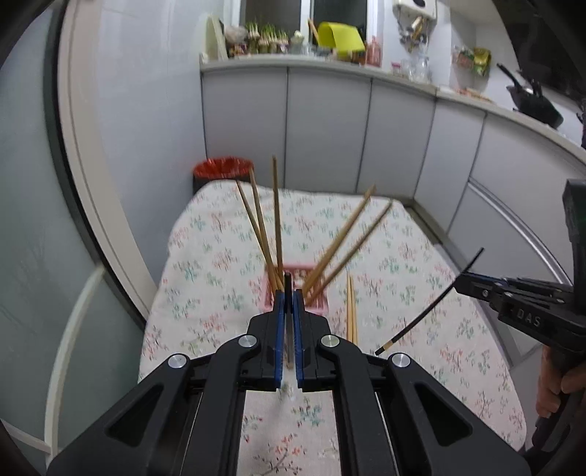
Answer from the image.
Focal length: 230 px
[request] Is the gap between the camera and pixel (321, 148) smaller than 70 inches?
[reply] yes
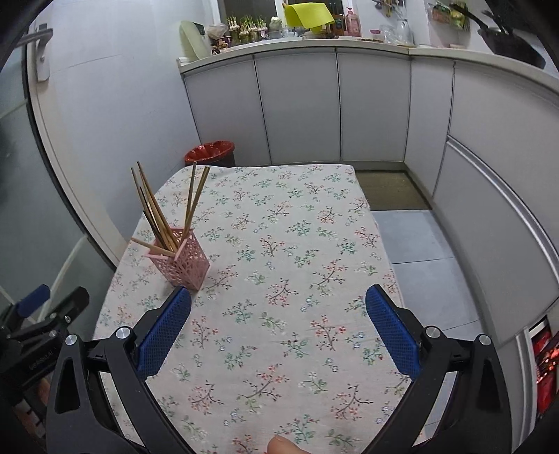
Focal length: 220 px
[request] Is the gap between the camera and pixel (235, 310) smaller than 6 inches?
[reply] no
